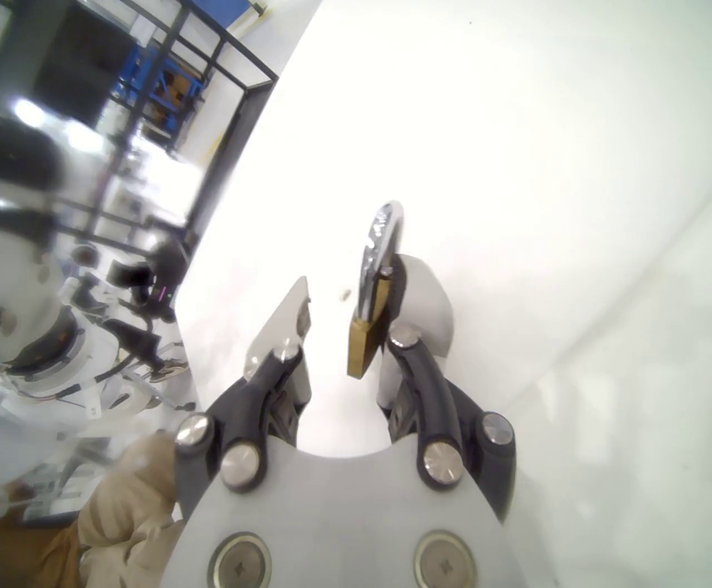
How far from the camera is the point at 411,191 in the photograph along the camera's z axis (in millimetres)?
175

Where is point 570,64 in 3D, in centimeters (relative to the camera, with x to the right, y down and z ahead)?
(11.2, -11.4, 12.7)

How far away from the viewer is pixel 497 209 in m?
0.136

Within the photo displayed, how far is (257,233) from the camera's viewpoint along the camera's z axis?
30.8cm

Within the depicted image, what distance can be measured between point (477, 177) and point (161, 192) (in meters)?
2.810

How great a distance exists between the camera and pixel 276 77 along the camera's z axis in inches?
33.46

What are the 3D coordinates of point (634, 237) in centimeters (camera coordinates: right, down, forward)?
(10.9, -1.8, 9.8)

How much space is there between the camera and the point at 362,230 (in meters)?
0.195

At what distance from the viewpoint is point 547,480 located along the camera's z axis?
0.321 ft

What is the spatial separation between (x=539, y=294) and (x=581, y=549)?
0.096m

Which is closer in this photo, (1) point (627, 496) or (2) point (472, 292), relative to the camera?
(1) point (627, 496)

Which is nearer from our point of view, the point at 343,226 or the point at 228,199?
the point at 343,226

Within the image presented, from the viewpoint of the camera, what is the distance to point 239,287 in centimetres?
30.3

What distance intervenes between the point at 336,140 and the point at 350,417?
235 mm

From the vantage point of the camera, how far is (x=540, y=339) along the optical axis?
0.364 feet

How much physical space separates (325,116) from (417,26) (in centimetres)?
11.2

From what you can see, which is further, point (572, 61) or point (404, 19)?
point (404, 19)

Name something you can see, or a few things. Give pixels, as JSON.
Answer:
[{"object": "silver shackle", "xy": [376, 239]}]
